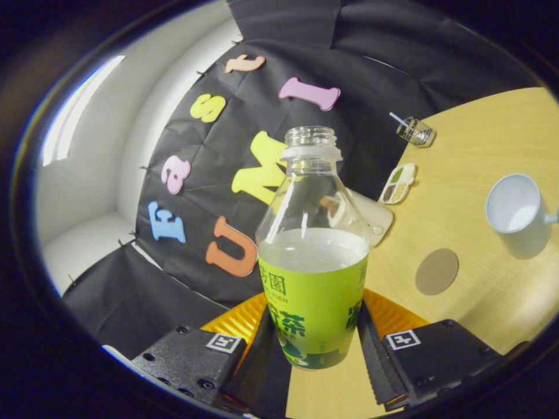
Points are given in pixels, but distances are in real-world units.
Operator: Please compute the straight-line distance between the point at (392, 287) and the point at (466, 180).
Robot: roughly 33.2 centimetres
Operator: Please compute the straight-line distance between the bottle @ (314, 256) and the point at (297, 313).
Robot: roughly 4.1 centimetres
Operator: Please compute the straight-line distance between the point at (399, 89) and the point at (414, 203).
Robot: roughly 68.9 centimetres
